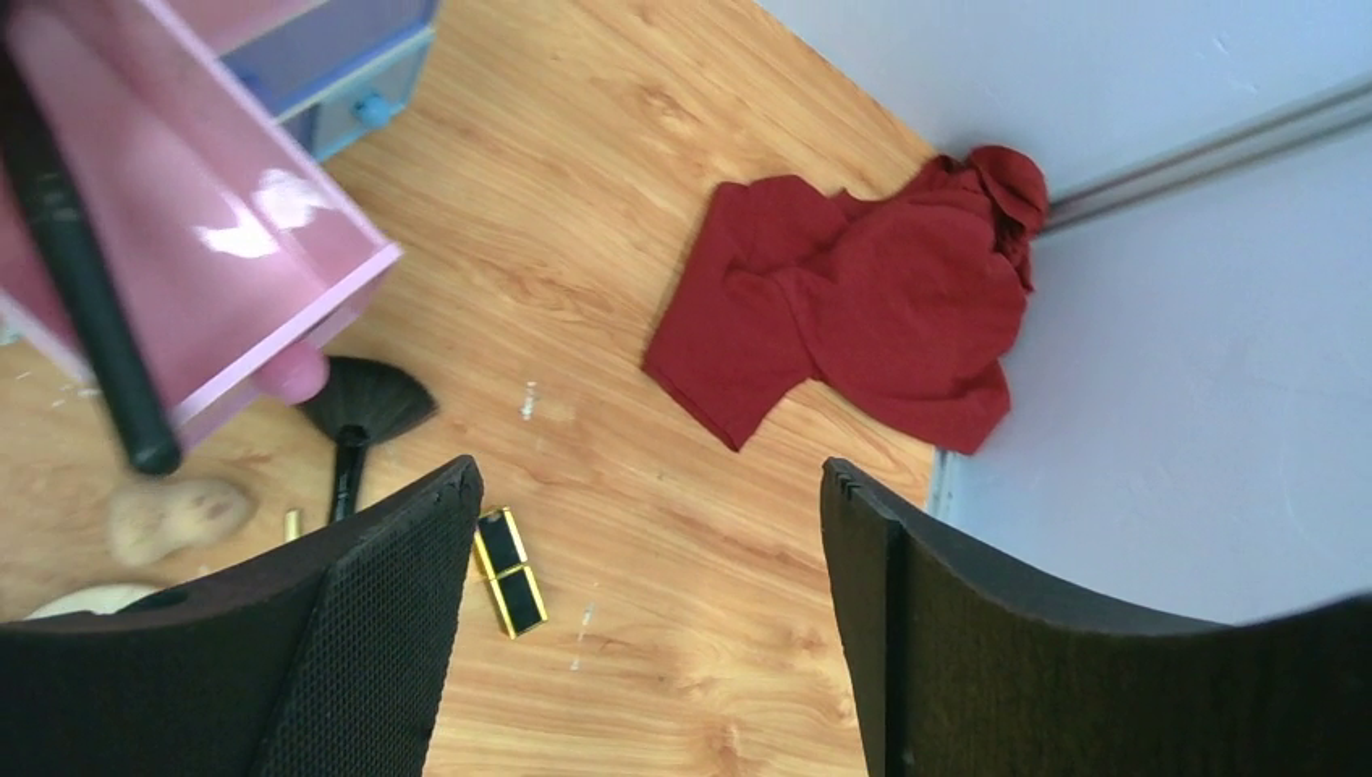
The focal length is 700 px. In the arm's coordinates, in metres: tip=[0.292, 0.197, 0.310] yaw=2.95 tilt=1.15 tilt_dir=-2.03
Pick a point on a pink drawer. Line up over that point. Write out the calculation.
Pink drawer: pixel (249, 258)
Where the gripper would land: (402, 510)
Offset right in the picture ≈ -0.084 m
Offset up in the picture ≈ 0.075 m
Picture right, in the arm's axes = (cos(yaw), sin(yaw)) = (cos(2.95), sin(2.95)) = (-0.982, 0.190)
Picture up, in the arm's axes = (-sin(yaw), cos(yaw)) = (-0.190, -0.982)
Move = offset right × picture right + offset up × picture up = -0.084 × (-0.982, 0.190) + 0.075 × (-0.190, -0.982) = (0.068, -0.090) m
New position = tip + move = (0.292, 0.197) + (0.068, -0.090) = (0.360, 0.107) m
Distance to move = √(0.068² + (-0.090)²) = 0.113 m
Lined up already (within 0.02 m)? 0.113 ≥ 0.02, so no
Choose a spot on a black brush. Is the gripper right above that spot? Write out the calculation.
Black brush: pixel (374, 403)
Where the gripper would land: (402, 510)
Offset right in the picture ≈ -0.022 m
Offset up in the picture ≈ 0.058 m
Picture right, in the arm's axes = (cos(yaw), sin(yaw)) = (cos(2.95), sin(2.95)) = (-0.982, 0.190)
Picture up, in the arm's axes = (-sin(yaw), cos(yaw)) = (-0.190, -0.982)
Move = offset right × picture right + offset up × picture up = -0.022 × (-0.982, 0.190) + 0.058 × (-0.190, -0.982) = (0.011, -0.061) m
New position = tip + move = (0.292, 0.197) + (0.011, -0.061) = (0.303, 0.136) m
Distance to move = √(0.011² + (-0.061)²) = 0.062 m
Lined up (within 0.02 m)? 0.062 ≥ 0.02, so no
